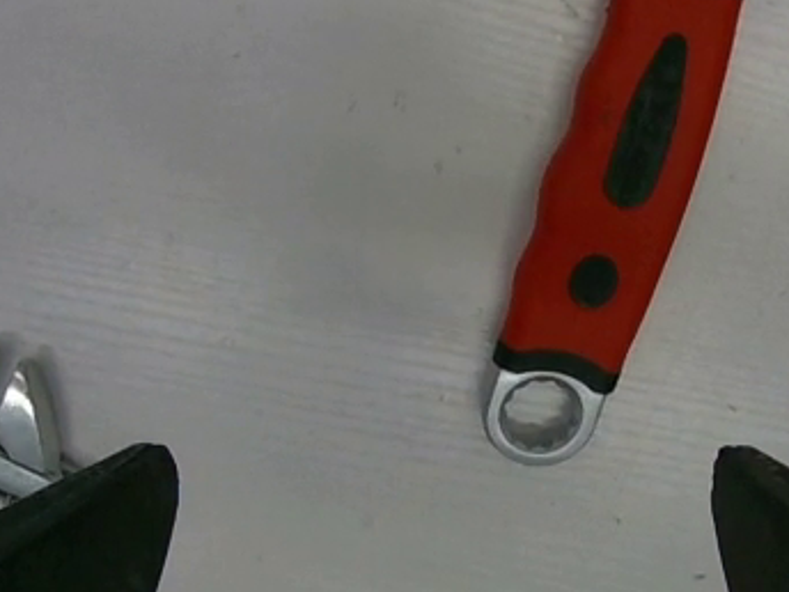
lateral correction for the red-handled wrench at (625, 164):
right
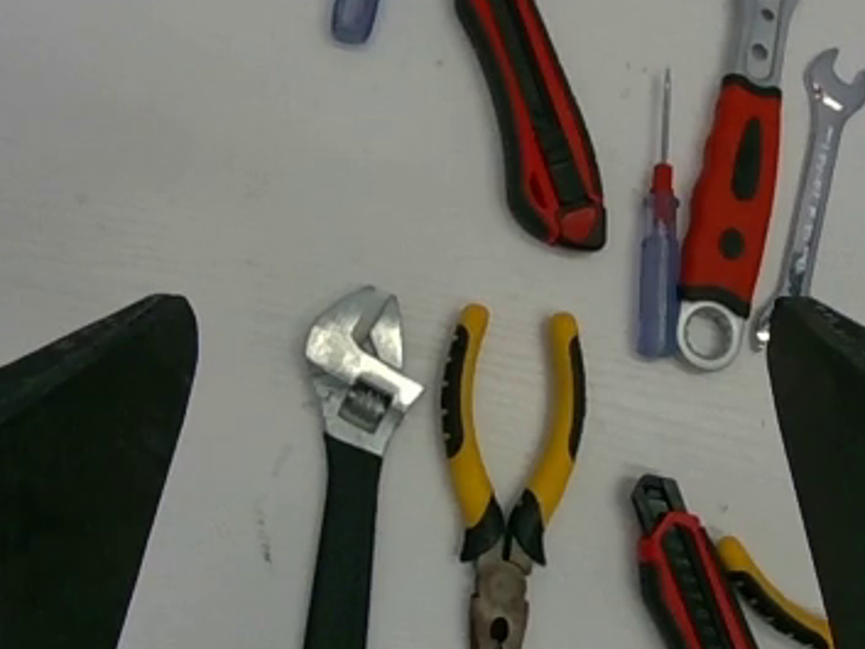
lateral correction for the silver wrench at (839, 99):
right
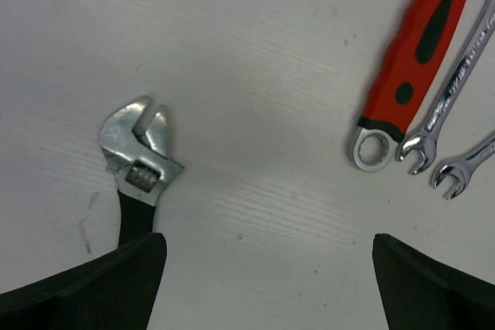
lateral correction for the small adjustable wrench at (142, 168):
left
